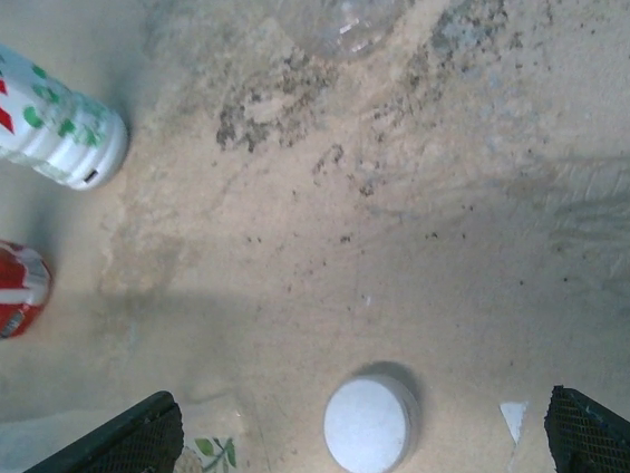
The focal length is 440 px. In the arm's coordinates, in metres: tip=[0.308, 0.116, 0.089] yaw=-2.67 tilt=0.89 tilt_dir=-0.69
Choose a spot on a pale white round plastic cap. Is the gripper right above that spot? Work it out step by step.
Pale white round plastic cap: at (368, 426)
Going straight down, the gripper lands at: (462, 410)
Offset right in the image ≈ -0.034 m
Offset up in the image ≈ -0.006 m
Image right, in the arm's axes = (cos(yaw), sin(yaw)) = (cos(-2.67), sin(-2.67)) = (-0.891, -0.454)
Image up, in the arm's axes = (-sin(yaw), cos(yaw)) = (0.454, -0.891)
Move = offset right · image right + offset up · image up = -0.034 · (-0.891, -0.454) + (-0.006) · (0.454, -0.891) = (0.028, 0.021) m
New position = tip + move = (0.308, 0.116) + (0.028, 0.021) = (0.336, 0.137) m
Distance to move = √(0.028² + 0.021²) = 0.035 m
Lined up (within 0.02 m)? 0.035 ≥ 0.02, so no
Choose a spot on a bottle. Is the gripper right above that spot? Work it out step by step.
Bottle: at (60, 133)
Going straight down, the gripper lands at: (462, 410)
Offset right in the image ≈ -0.239 m
Offset up in the image ≈ 0.171 m
Image right, in the arm's axes = (cos(yaw), sin(yaw)) = (cos(-2.67), sin(-2.67)) = (-0.891, -0.454)
Image up, in the arm's axes = (-sin(yaw), cos(yaw)) = (0.454, -0.891)
Move = offset right · image right + offset up · image up = -0.239 · (-0.891, -0.454) + 0.171 · (0.454, -0.891) = (0.291, -0.044) m
New position = tip + move = (0.308, 0.116) + (0.291, -0.044) = (0.599, 0.072) m
Distance to move = √(0.291² + (-0.044)²) = 0.294 m
Lined up (within 0.02 m)? 0.294 ≥ 0.02, so no
